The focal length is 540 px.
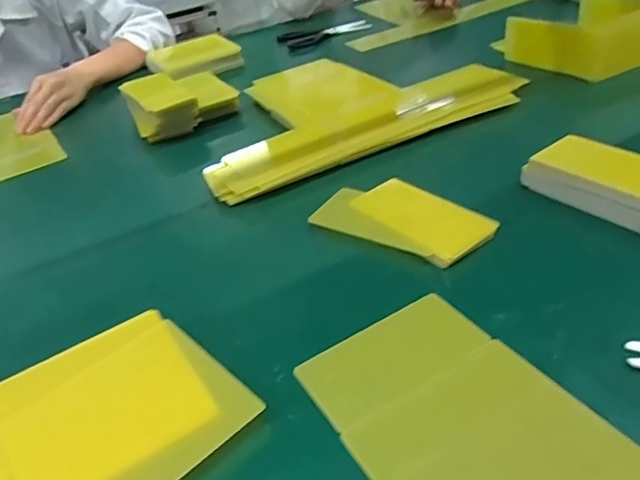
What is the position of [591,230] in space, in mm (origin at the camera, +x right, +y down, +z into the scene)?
(266, -10, 530)

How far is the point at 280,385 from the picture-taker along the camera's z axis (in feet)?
1.296

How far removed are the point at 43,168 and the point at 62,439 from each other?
1.652 ft

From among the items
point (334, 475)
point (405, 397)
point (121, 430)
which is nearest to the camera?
point (334, 475)

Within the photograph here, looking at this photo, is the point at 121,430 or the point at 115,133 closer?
the point at 121,430

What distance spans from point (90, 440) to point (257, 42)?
0.977 metres

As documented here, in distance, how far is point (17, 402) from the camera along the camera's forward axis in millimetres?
388

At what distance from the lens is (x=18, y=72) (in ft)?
3.472

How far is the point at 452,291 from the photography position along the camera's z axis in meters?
0.458

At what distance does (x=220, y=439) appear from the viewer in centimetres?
35.7

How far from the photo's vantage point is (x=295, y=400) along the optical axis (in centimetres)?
38.2

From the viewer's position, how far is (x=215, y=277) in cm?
50.9

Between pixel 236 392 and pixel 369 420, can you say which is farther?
pixel 369 420

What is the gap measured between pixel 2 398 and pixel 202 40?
0.785m

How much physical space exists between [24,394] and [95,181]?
1.277ft

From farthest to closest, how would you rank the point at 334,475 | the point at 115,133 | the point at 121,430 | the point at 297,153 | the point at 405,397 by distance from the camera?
the point at 115,133
the point at 297,153
the point at 405,397
the point at 121,430
the point at 334,475

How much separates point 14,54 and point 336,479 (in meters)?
1.061

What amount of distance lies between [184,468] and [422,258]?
0.263m

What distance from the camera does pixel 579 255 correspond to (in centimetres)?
54.3

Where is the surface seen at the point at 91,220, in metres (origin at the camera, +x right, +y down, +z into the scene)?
(-0.281, -0.024, 0.665)

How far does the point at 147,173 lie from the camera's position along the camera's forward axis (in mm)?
732

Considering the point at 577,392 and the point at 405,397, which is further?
the point at 405,397

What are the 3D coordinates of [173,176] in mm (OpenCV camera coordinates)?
(-196, -84, 721)
